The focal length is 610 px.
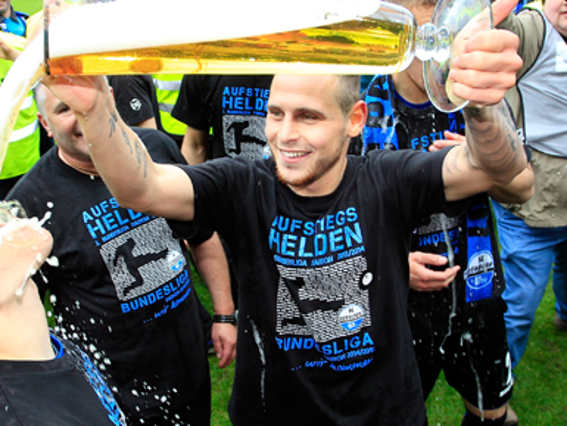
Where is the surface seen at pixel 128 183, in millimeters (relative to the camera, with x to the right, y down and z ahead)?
(-452, -86, 1761)

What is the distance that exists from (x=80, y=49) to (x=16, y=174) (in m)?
3.70

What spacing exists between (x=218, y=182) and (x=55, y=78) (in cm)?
74

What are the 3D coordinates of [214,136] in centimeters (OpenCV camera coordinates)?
(-45, -50, 397)

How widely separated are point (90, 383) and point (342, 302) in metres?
0.83

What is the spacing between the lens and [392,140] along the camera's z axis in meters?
2.78

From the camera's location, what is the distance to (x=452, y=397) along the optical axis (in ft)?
12.8

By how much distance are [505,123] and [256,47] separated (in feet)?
2.79

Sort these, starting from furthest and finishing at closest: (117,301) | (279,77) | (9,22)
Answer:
(9,22) > (117,301) > (279,77)

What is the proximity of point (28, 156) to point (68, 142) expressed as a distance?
255 centimetres

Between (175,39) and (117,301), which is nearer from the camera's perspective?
(175,39)

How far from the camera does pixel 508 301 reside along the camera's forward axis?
353cm

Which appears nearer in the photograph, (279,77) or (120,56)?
(120,56)

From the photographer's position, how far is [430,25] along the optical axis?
173 centimetres

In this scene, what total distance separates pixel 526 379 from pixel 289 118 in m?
2.90

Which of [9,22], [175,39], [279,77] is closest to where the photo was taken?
[175,39]

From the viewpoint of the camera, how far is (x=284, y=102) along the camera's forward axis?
1976 mm

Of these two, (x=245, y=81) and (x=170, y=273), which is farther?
(x=245, y=81)

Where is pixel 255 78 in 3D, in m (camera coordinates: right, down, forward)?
(-0.17, -0.79, 3.63)

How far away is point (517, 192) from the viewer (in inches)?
81.5

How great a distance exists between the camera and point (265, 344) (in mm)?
2118

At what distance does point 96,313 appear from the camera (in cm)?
243

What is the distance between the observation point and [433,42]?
176cm
